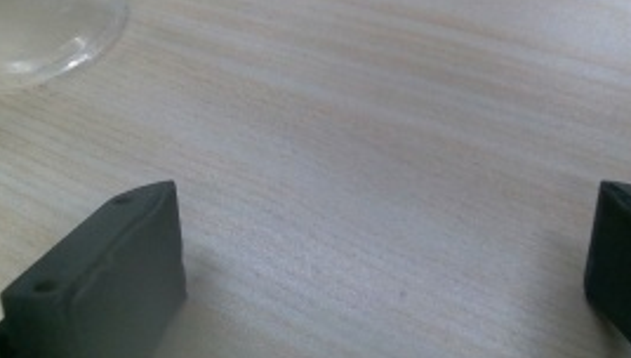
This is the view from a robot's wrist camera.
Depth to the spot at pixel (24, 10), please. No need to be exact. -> 148 mm
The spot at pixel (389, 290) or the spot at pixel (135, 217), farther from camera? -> The spot at pixel (389, 290)
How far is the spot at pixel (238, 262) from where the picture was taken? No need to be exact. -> 113 mm
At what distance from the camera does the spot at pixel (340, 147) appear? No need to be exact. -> 126 mm
